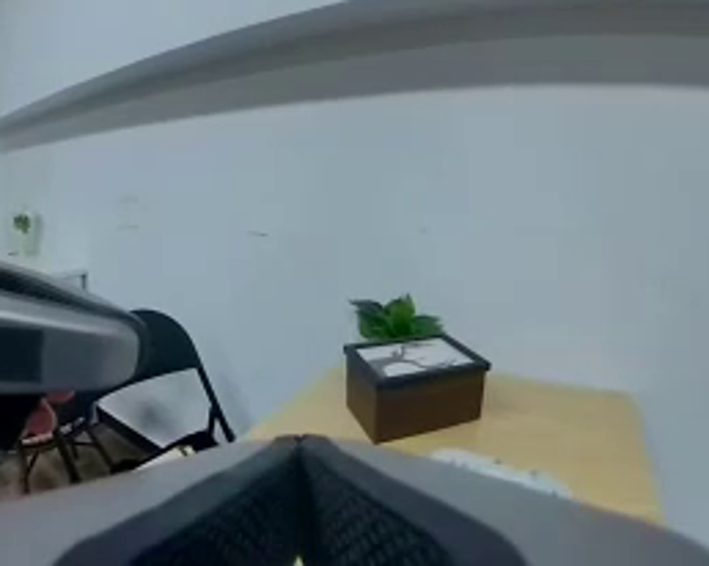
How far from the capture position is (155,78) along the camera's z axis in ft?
3.897

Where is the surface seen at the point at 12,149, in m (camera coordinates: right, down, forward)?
(-1.951, -0.730, 1.820)

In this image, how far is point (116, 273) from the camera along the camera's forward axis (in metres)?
1.464

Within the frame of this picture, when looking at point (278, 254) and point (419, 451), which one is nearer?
point (419, 451)

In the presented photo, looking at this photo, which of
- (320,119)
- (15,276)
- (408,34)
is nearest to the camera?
(15,276)

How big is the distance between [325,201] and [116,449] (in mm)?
1454

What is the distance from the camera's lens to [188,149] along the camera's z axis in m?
1.178

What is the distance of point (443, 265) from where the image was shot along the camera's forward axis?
902mm

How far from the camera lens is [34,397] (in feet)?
0.438

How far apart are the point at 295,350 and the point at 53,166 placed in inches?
59.78

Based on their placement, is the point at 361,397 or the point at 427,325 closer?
the point at 361,397

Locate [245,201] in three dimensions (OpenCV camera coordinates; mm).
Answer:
(-301, -225, 1111)

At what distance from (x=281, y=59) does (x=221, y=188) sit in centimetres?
40.8

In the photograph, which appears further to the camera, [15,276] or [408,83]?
[408,83]

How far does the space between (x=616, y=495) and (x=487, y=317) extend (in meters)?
0.438

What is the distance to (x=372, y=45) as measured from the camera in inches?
34.09

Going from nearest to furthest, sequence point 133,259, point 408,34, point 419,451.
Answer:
1. point 419,451
2. point 408,34
3. point 133,259

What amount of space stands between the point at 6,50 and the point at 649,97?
256.9 centimetres

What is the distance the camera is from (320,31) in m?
0.868

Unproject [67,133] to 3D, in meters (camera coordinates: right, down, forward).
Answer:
(-1.270, -0.650, 1.499)

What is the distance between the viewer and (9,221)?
1758 mm

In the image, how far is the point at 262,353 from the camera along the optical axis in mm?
1184

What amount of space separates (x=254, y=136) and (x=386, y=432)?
821 mm
